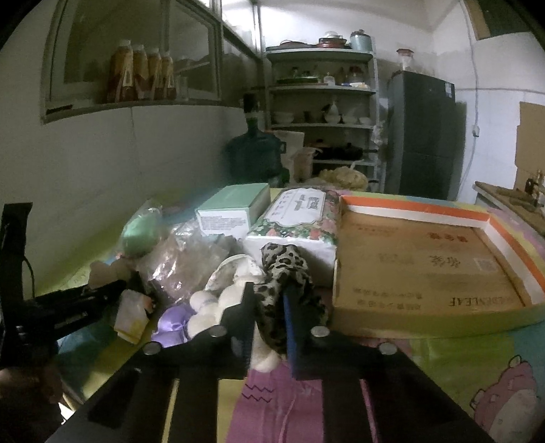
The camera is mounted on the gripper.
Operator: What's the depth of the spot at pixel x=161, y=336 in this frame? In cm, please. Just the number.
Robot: 12.1
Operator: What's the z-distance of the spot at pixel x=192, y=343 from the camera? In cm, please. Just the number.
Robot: 6.7
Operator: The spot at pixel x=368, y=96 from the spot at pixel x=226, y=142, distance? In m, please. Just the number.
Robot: 1.651
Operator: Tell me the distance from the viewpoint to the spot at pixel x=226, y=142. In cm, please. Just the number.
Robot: 103.6
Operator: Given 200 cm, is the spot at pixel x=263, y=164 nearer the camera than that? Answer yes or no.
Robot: Yes.
